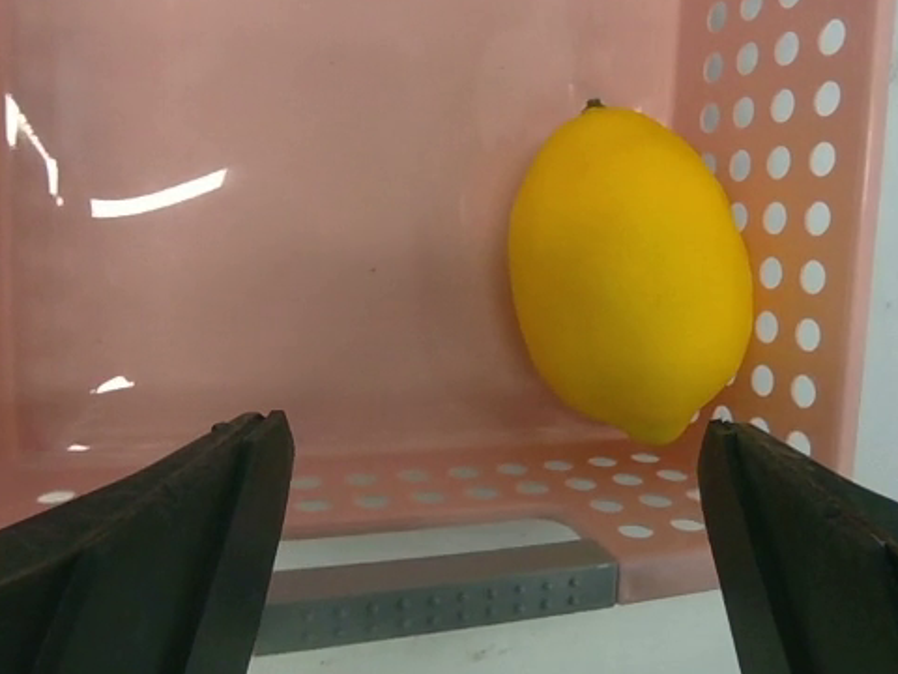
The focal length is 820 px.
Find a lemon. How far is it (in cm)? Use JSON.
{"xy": [627, 248], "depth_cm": 19.5}
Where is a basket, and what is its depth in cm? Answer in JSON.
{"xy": [180, 107], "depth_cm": 21.2}
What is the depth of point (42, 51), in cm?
19.9
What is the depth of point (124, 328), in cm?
21.4
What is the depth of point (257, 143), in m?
0.219
